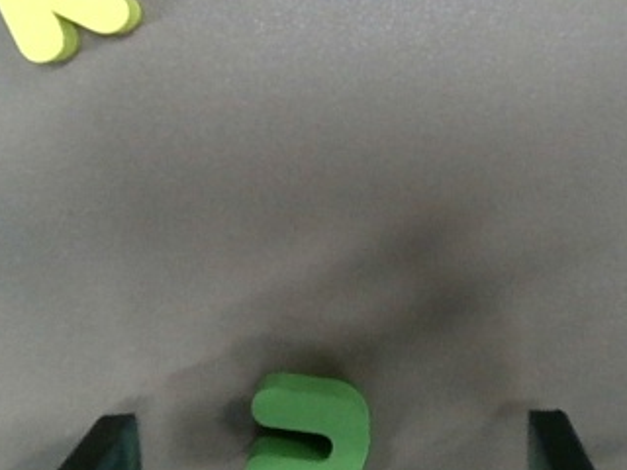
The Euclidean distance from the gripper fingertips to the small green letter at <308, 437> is 0.8 centimeters.
